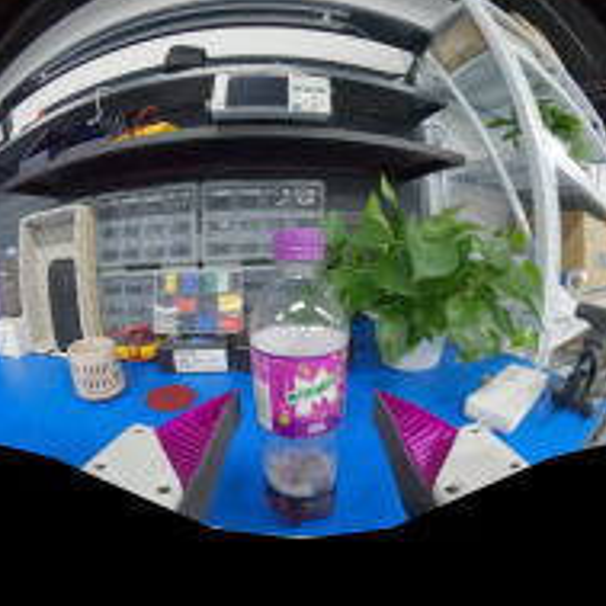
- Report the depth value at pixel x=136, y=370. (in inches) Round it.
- About 19 inches from the camera.
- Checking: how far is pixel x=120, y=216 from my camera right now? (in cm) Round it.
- Estimated at 53 centimeters.
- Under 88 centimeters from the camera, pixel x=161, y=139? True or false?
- true
